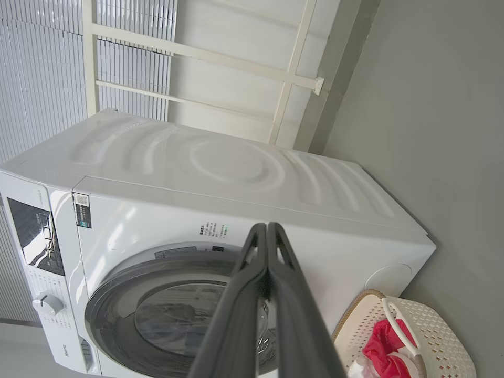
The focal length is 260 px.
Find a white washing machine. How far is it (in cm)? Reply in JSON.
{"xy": [139, 196], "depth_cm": 44.6}
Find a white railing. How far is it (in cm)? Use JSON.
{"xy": [94, 29], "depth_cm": 101.3}
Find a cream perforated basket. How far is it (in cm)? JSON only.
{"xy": [442, 360], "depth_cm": 40.0}
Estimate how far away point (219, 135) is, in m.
0.807
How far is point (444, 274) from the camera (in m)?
0.531
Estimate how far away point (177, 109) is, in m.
1.307
